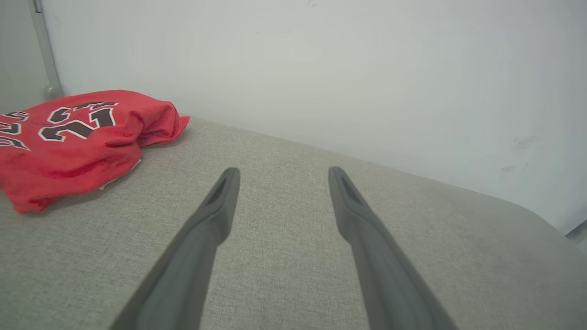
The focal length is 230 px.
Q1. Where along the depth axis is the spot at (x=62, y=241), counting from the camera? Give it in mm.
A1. Around 191 mm.

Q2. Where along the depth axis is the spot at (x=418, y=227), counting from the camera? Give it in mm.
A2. Around 331 mm.

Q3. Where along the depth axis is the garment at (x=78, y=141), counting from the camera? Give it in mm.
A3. Around 244 mm.

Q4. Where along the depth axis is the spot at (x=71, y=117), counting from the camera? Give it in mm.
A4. Around 279 mm.

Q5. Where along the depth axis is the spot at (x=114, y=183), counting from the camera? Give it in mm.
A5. Around 257 mm.

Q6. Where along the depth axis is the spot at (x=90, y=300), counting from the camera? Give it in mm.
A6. Around 165 mm.

